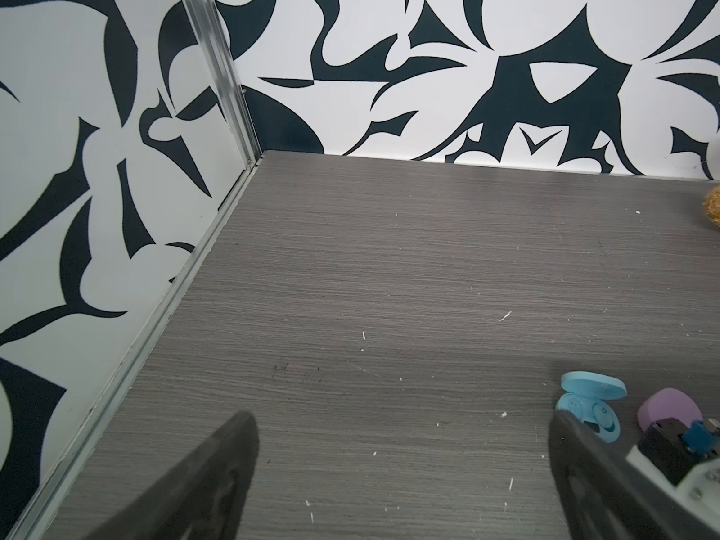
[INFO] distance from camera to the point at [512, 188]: 21.5 inches
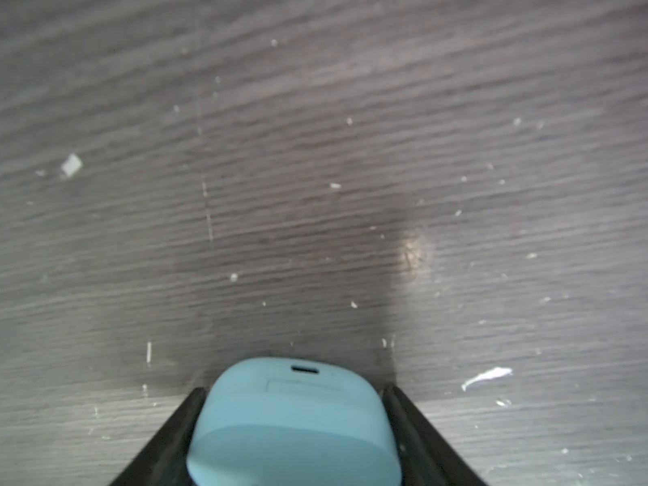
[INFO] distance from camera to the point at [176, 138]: 2.4 inches
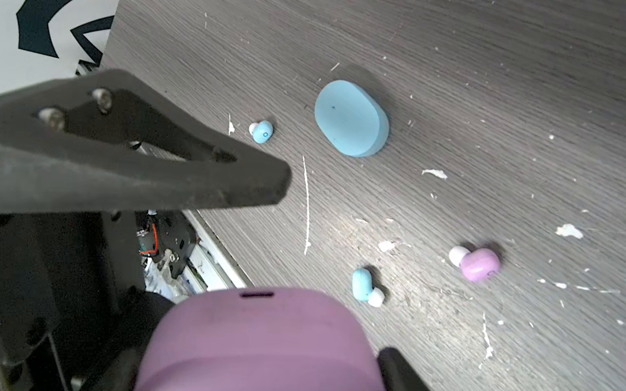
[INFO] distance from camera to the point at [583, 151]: 9.0 inches
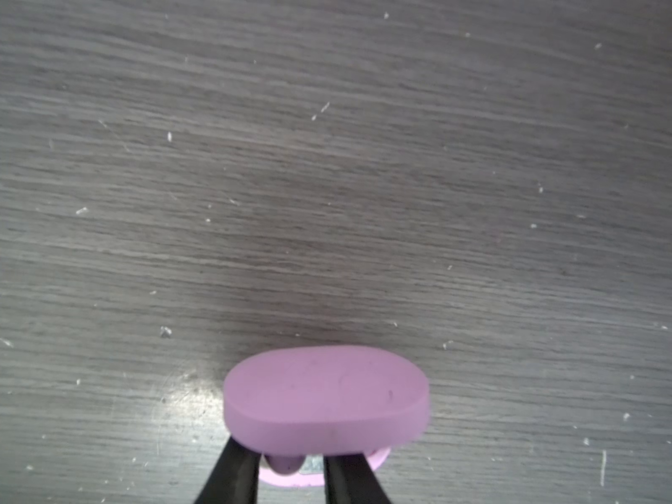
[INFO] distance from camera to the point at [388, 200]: 4.6 inches
